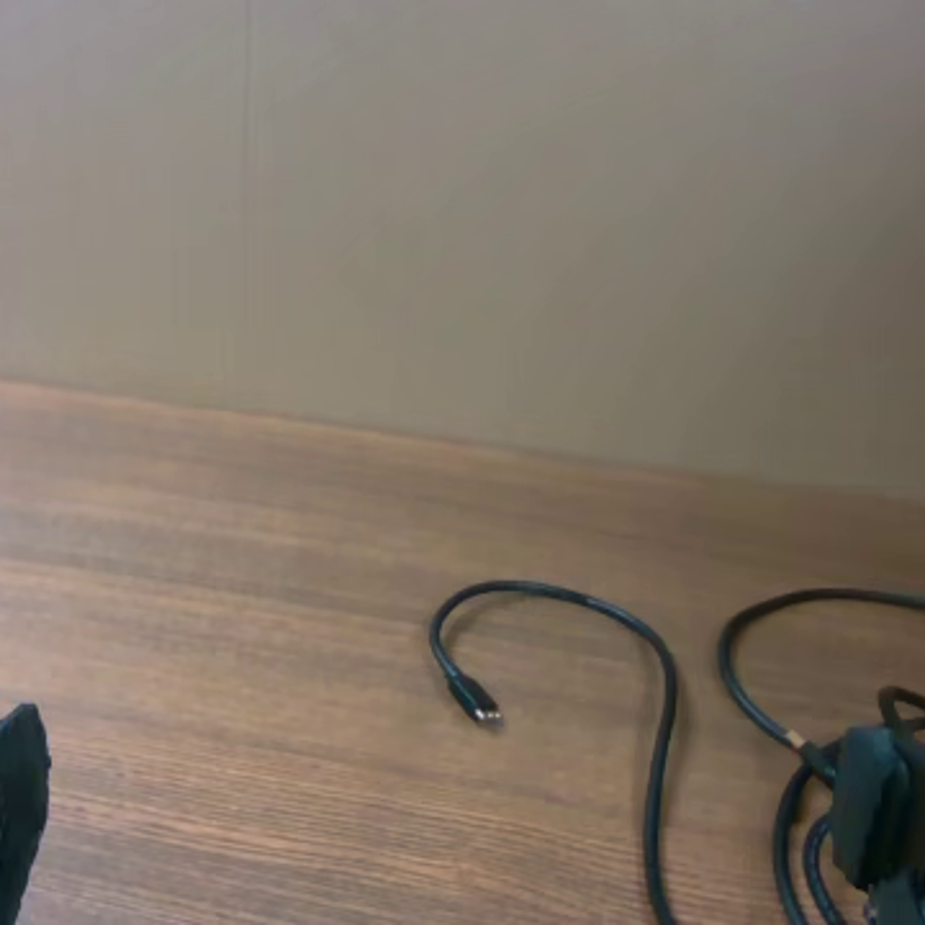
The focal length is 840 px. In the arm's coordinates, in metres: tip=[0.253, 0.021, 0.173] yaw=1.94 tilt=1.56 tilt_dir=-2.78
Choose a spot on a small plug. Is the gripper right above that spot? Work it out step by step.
Small plug: at (471, 695)
Going straight down, the gripper lands: below the picture
Offset right in the picture ≈ 0.027 m
Offset up in the picture ≈ 0.224 m
Picture right, in the arm's axes = (cos(yaw), sin(yaw)) = (cos(1.94), sin(1.94)) = (-0.361, 0.933)
Picture up, in the arm's axes = (-sin(yaw), cos(yaw)) = (-0.933, -0.361)
Move = offset right * picture right + offset up * picture up = 0.027 * (-0.361, 0.933) + 0.224 * (-0.933, -0.361) = (-0.219, -0.056) m
New position = tip + move = (0.253, 0.021) + (-0.219, -0.056) = (0.034, -0.035) m
Distance to move = sqrt((-0.219)^2 + (-0.056)^2) = 0.226 m
Lined up (within 0.02 m)? 0.226 >= 0.02, so no
